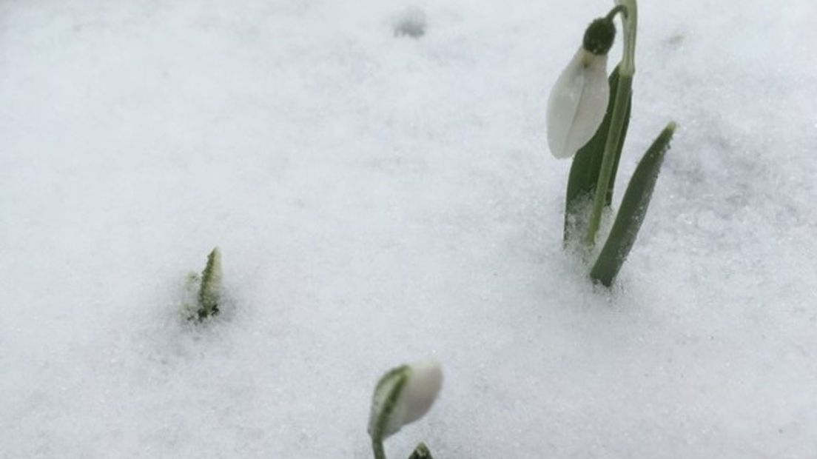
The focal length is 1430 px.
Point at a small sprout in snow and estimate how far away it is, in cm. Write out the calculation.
Location: (207, 288)
Edge pixels: (200, 320), (217, 247)
Span in pixels = sqrt((217 - 200)^2 + (320 - 247)^2) = 75 px
Actual span: about 1.6 cm
Distance = focal length * actual span / span in pixels = 1430 * 1.6 / 75 = 30.5 cm
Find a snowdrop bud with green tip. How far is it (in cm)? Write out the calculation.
Location: (580, 92)
Edge pixels: (559, 158), (606, 17)
Span in pixels = sqrt((606 - 559)^2 + (158 - 17)^2) = 149 px
Actual span: about 2.7 cm
Distance = focal length * actual span / span in pixels = 1430 * 2.7 / 149 = 25.9 cm
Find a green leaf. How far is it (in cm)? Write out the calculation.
Location: (592, 168)
Edge pixels: (566, 240), (617, 67)
Span in pixels = sqrt((617 - 566)^2 + (240 - 67)^2) = 180 px
Actual span: about 3.8 cm
Distance = focal length * actual span / span in pixels = 1430 * 3.8 / 180 = 30.2 cm
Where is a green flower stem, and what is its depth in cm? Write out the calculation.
Location: (609, 155)
Edge pixels: (589, 244), (627, 76)
Span in pixels = sqrt((627 - 589)^2 + (244 - 76)^2) = 172 px
Actual span: about 3.4 cm
Distance = focal length * actual span / span in pixels = 1430 * 3.4 / 172 = 28.3 cm
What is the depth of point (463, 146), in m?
0.343
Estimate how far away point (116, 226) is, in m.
0.328
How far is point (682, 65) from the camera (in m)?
0.360
